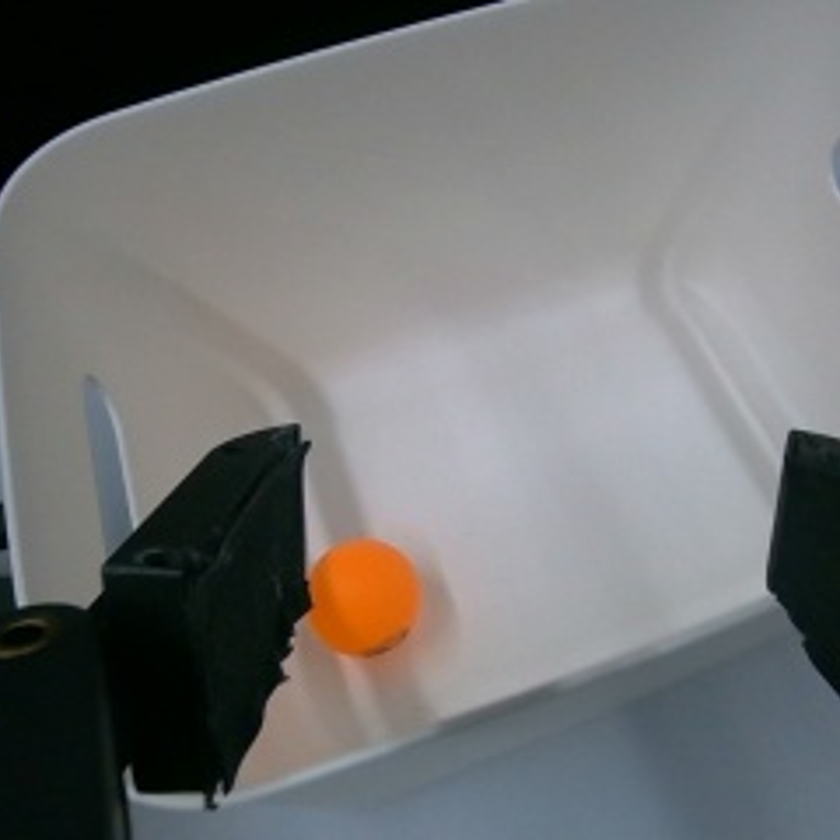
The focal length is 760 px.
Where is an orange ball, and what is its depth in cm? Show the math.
Position in the image: (365, 582)
Edge pixels: (365, 540), (365, 656)
Apparent size = 656 - 540 = 116 px
Real size ≈ 4.0 cm
Depth = focal length × real size / apparent size = 760 × 4.0 / 116 = 26.2 cm
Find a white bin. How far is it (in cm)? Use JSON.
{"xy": [477, 243], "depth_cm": 29.9}
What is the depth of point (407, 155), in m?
0.254
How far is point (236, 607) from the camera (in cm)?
7.7
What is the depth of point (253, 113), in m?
0.219
